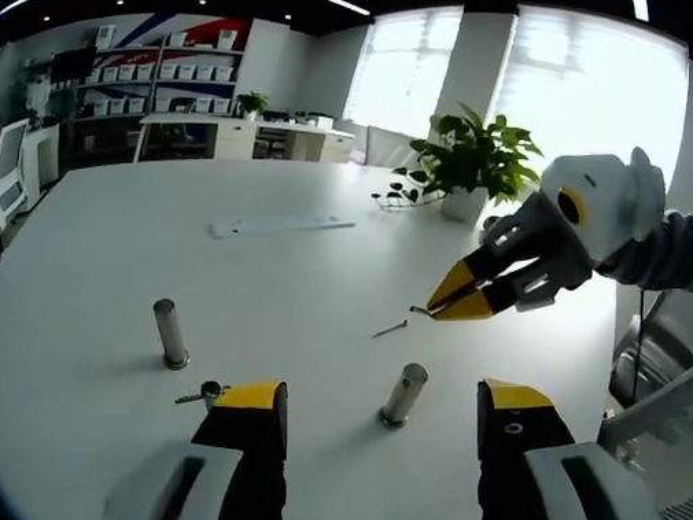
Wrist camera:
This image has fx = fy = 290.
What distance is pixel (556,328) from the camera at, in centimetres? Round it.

About 41 cm.

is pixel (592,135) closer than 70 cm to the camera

No.

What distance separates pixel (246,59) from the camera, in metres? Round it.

About 4.05 m.

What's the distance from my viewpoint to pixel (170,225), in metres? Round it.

About 0.44 m.

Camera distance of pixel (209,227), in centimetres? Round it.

About 47 cm.

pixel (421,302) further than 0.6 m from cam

No.

